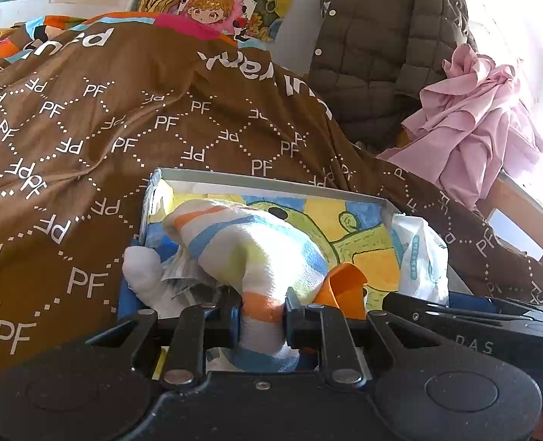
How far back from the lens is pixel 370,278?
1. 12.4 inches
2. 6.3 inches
1.
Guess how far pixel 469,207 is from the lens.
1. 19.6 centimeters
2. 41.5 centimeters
2.
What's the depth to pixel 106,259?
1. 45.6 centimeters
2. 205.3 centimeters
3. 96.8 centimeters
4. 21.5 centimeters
4.
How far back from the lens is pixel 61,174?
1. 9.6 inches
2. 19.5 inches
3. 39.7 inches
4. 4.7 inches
1.
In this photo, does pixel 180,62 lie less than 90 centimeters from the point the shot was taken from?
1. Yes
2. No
1.
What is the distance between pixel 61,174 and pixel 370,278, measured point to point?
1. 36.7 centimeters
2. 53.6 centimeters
1.
